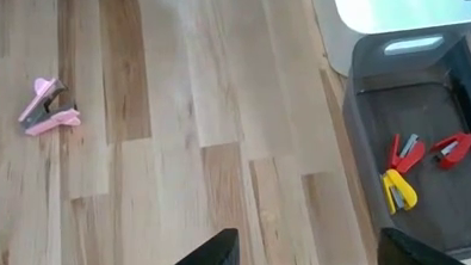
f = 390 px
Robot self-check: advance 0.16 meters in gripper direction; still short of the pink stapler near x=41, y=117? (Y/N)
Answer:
Y
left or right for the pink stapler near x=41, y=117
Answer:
left
